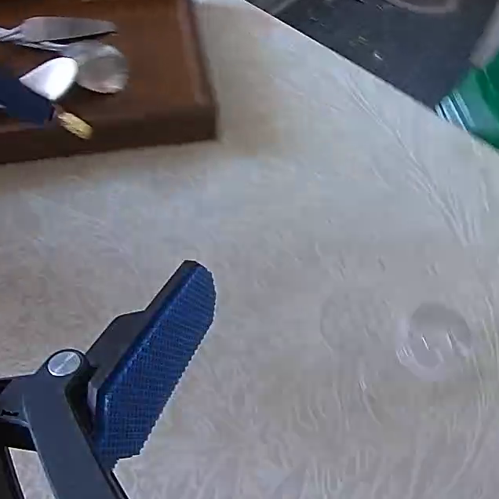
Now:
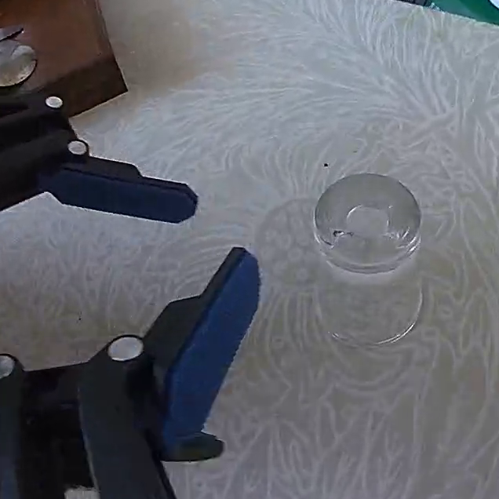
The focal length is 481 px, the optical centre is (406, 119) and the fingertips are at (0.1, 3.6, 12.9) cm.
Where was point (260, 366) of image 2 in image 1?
[309, 408]
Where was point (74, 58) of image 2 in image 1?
[172, 93]
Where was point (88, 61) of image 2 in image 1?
[186, 104]
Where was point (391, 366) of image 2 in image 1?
[405, 428]
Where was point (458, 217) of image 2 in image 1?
[469, 332]
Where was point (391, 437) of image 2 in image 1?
[396, 476]
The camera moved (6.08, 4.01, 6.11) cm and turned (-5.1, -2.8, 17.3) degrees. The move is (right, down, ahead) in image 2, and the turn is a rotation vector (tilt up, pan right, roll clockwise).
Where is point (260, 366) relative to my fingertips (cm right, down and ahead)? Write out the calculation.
In image 1: (309, 408)
Lens distortion: too large to triangulate
Depth by eye ~ 16.1 cm
Right of the camera ~ -5.6 cm
Down from the camera ~ 9.5 cm
Offset = (right, down, depth) - fingertips = (-5.6, 9.5, 16.1) - (0.1, 3.6, 12.9) = (-5.7, 5.9, 3.2) cm
Between the fingers? no
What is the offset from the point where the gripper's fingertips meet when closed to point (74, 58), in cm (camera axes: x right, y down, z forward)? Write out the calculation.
In image 1: (172, 93)
Lens distortion: too large to triangulate
Depth by eye ~ 26.2 cm
Right of the camera ~ -22.0 cm
Down from the camera ~ -4.1 cm
Offset = (right, down, depth) - fingertips = (-22.0, -4.1, 26.2) - (0.1, 3.6, 12.9) = (-22.1, -7.7, 13.3) cm
Between the fingers? no
